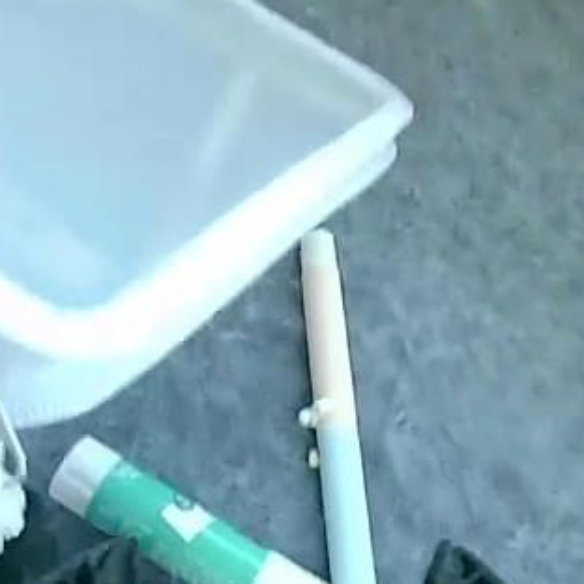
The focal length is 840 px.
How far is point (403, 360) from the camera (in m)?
0.27
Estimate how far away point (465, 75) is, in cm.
32.9
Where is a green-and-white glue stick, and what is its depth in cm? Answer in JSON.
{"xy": [251, 579], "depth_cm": 21.5}
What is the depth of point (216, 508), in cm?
23.9
